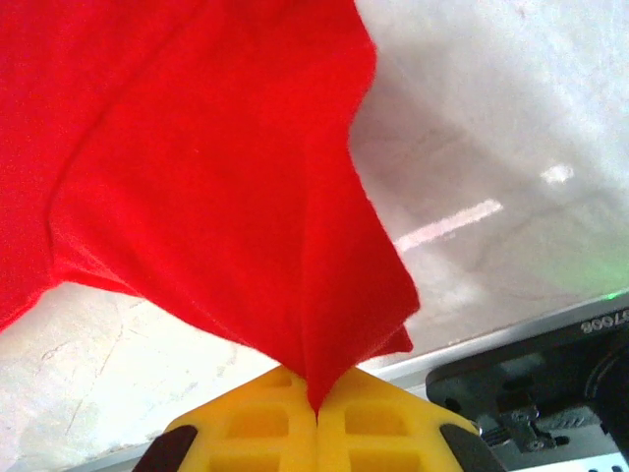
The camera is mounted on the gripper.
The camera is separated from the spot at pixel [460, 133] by 15.4 centimeters.
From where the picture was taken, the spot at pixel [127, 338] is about 24.0 centimeters away.
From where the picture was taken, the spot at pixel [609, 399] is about 15.5 centimeters away.
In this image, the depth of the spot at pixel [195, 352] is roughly 23.2 centimeters.
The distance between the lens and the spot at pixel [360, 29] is 14.5 centimeters.
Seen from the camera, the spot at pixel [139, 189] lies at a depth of 18.3 centimeters.
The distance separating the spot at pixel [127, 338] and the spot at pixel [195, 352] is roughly 4.6 centimeters.
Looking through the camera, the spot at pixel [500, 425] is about 19.8 centimeters away.
